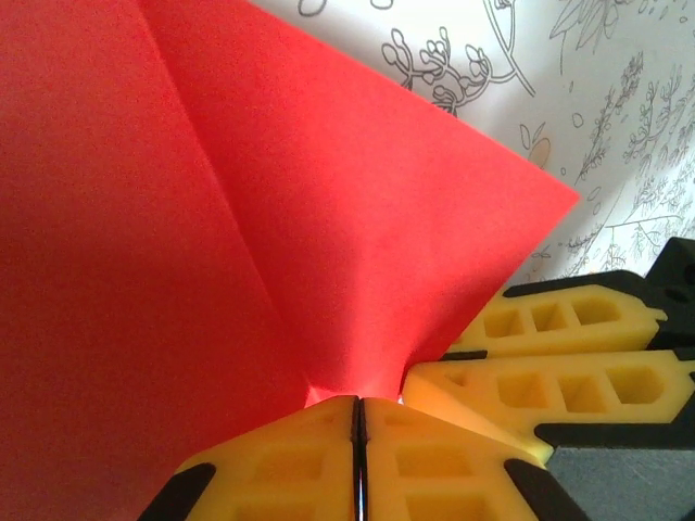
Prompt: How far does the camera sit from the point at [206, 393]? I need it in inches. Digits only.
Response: 3.2

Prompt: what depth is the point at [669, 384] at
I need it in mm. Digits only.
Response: 89

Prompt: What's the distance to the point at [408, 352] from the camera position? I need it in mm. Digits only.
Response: 104

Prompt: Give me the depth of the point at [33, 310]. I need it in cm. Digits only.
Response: 5.7

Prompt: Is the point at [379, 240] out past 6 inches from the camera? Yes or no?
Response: No.

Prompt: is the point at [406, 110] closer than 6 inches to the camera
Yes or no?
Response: Yes.

